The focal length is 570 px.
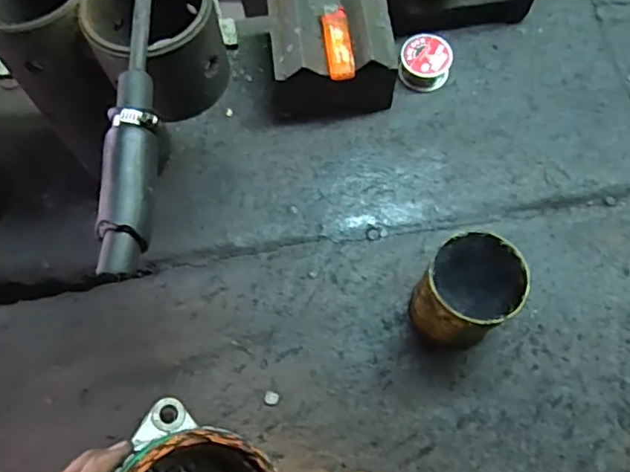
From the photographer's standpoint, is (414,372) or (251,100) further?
(251,100)

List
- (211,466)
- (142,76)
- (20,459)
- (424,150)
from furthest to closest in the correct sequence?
1. (424,150)
2. (20,459)
3. (211,466)
4. (142,76)

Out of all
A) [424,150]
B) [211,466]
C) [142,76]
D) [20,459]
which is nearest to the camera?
[142,76]

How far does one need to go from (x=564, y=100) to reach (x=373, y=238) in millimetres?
267

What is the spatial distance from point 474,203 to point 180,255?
11.67 inches

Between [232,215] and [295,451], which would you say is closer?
[295,451]

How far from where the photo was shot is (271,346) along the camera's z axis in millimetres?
538

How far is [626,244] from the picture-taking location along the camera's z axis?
0.55m

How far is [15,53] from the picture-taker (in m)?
0.41

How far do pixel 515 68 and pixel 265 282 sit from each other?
0.36m

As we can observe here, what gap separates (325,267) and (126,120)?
263mm

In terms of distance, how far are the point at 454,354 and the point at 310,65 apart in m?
0.30

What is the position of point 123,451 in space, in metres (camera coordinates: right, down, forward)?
(-0.130, 0.147, 0.403)

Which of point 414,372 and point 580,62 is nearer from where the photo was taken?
point 414,372

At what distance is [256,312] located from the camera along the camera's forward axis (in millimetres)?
545

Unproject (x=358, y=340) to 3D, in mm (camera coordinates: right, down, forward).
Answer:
(40, 96, 530)

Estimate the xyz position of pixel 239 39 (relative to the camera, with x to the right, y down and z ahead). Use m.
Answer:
(-0.085, -0.223, 0.649)

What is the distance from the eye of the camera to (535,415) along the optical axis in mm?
501

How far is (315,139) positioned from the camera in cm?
60.6

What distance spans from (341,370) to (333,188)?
7.11 inches

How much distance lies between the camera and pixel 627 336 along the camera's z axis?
1.696ft

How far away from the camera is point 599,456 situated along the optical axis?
0.48m

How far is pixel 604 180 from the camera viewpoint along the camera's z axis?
57.2 cm
